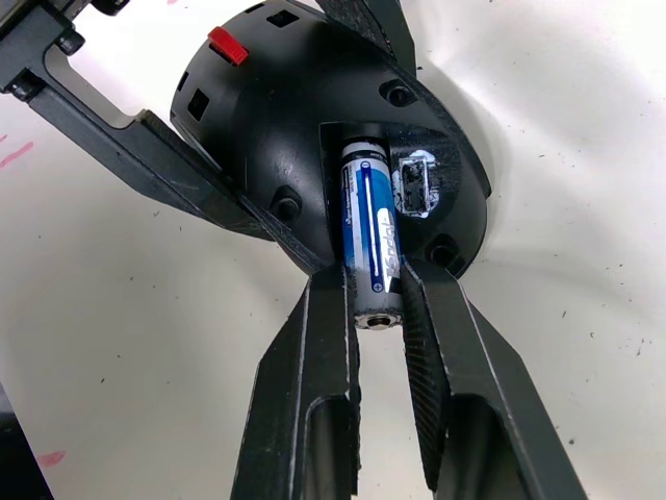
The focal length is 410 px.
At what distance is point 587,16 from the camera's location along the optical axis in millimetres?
129

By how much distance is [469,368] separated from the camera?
2.42 inches

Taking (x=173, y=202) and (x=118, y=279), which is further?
(x=118, y=279)

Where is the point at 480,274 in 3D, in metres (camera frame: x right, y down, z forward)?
(0.042, 0.009, 0.116)

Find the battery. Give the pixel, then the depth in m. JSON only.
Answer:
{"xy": [372, 229], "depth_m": 0.099}

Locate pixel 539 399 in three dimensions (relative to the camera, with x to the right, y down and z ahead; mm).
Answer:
(31, 24, 61)

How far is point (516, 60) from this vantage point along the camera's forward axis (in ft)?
0.433

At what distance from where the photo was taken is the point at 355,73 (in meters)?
0.115

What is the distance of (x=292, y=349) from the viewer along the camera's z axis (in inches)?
2.59

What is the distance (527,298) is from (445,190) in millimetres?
38

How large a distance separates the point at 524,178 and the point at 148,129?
106 millimetres

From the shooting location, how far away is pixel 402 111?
11.1 cm

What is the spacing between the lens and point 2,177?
16.0cm

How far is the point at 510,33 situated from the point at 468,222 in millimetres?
69

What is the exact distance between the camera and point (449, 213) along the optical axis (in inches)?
4.48

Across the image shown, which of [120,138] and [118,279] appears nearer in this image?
[120,138]

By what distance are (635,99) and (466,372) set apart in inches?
4.37

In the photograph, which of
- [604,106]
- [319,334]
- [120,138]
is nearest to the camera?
[319,334]
